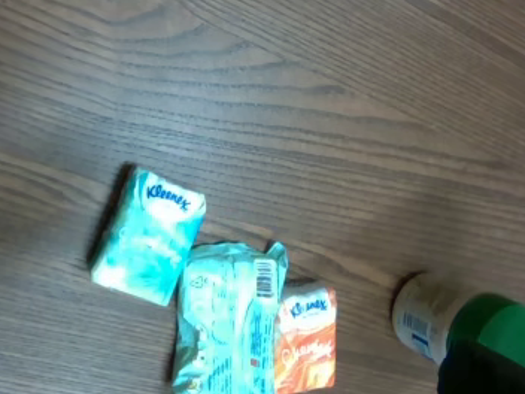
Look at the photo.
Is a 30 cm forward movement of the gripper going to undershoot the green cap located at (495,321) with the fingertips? no
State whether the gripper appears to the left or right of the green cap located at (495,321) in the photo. left
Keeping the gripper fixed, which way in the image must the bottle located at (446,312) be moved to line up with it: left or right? left
